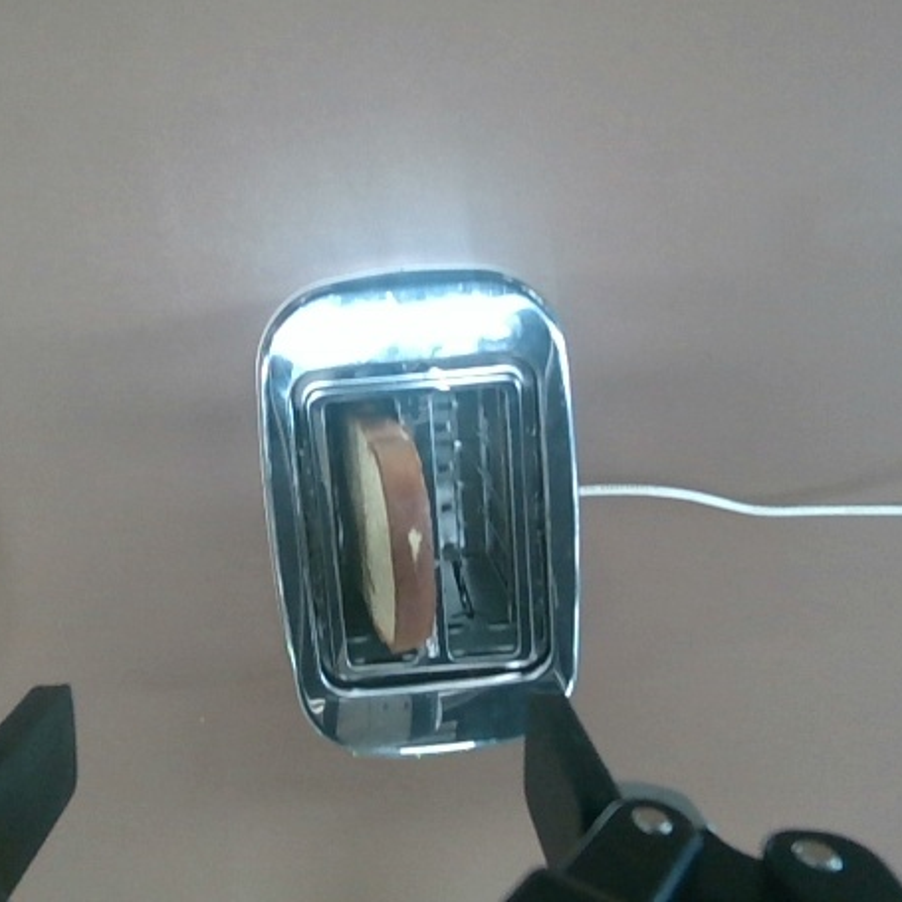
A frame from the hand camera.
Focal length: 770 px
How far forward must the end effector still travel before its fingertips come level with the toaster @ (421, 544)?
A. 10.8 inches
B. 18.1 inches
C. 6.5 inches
C.
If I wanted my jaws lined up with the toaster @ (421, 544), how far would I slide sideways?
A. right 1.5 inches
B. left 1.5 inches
A.
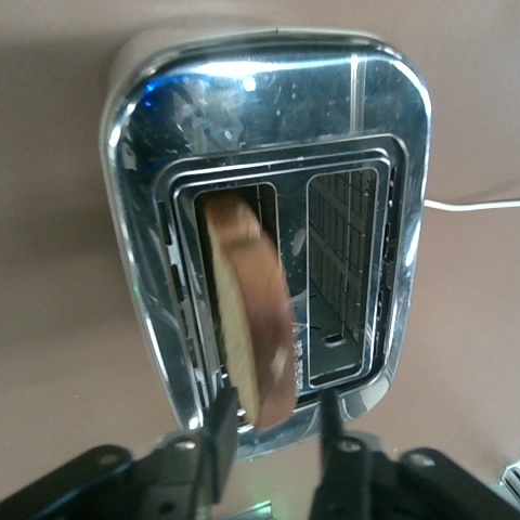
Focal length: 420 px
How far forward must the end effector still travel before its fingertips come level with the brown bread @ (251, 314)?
0.5 inches.
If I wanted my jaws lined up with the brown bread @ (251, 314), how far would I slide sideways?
Left 0.5 inches.
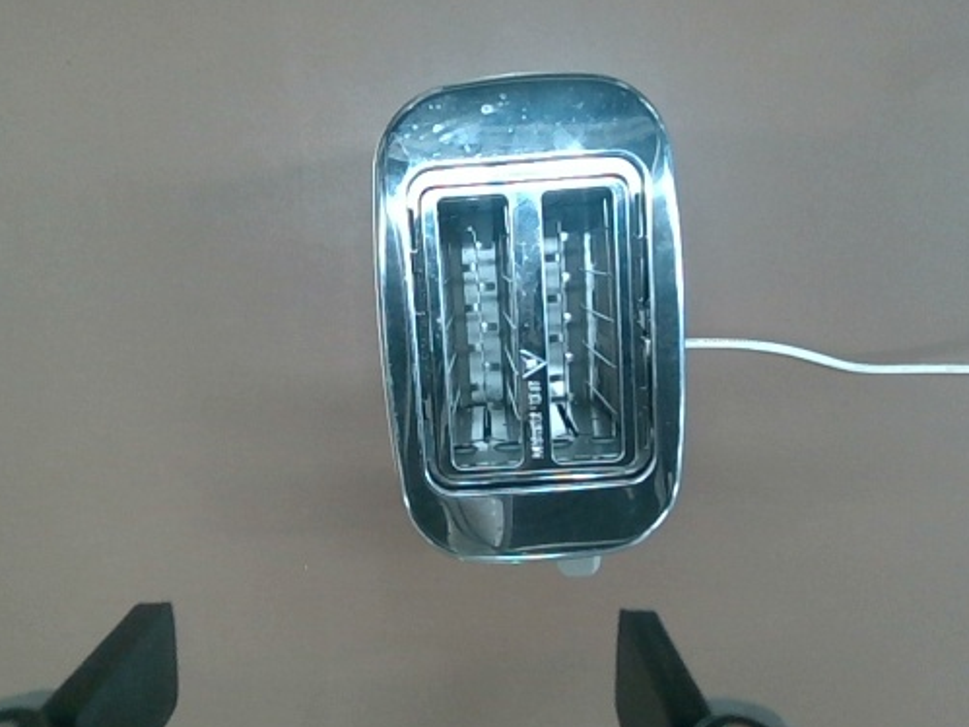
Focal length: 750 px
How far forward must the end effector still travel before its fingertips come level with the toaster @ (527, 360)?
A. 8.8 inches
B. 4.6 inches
A.
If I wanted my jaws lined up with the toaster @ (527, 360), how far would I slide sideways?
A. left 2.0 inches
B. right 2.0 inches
B.
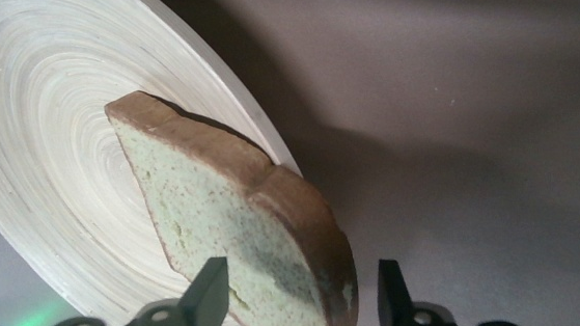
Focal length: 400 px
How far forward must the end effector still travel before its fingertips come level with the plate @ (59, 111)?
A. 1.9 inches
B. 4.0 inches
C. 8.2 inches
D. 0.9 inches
B.
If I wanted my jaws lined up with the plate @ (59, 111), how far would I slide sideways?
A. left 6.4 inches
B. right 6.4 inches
A.
